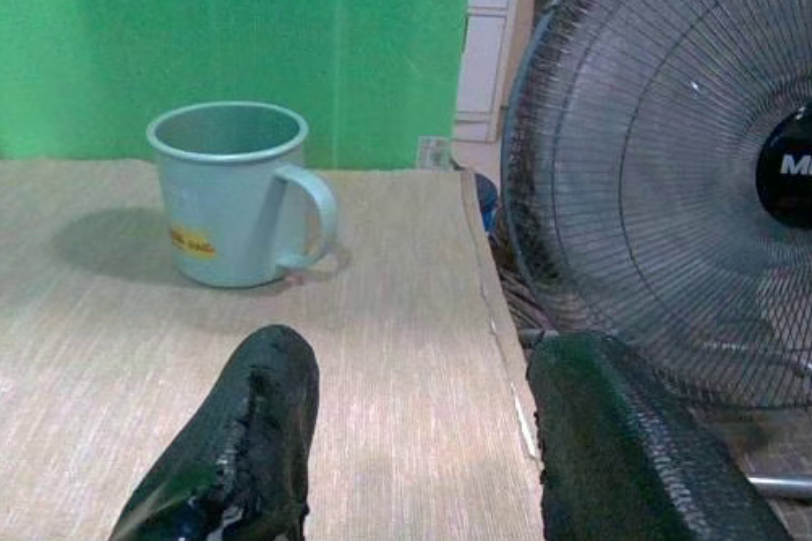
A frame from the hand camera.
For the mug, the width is 81 mm.
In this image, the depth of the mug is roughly 319 mm.
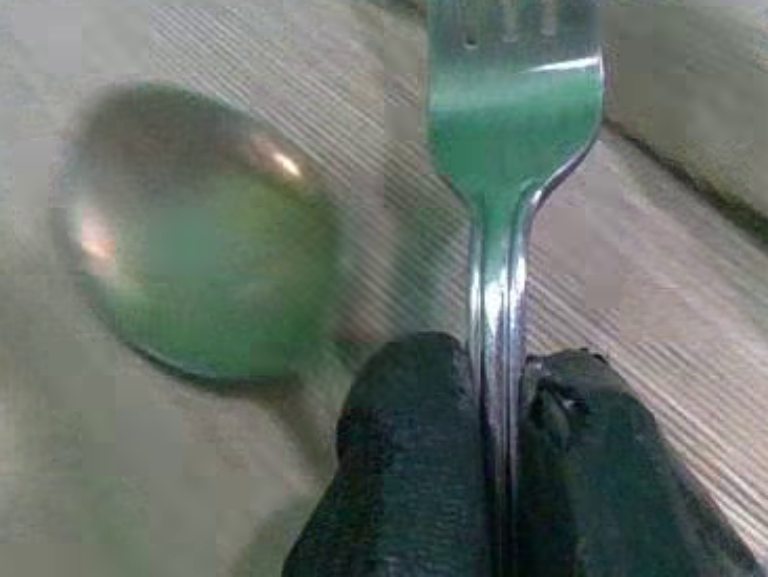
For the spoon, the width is 48 mm.
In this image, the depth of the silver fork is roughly 114 mm.
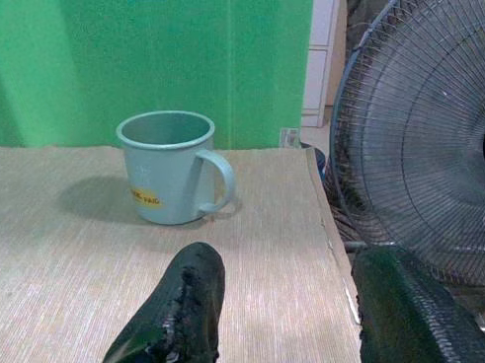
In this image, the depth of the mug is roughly 314 mm.
